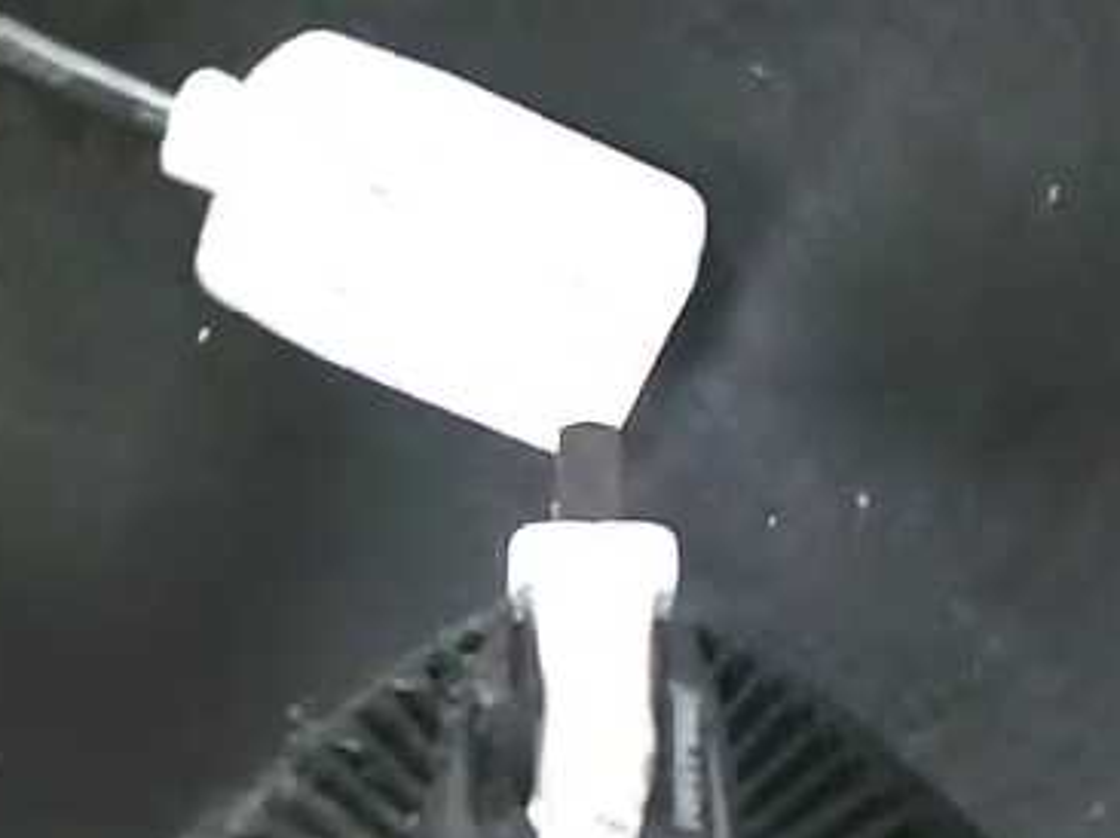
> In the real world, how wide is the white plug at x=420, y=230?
33mm
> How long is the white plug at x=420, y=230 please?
57mm
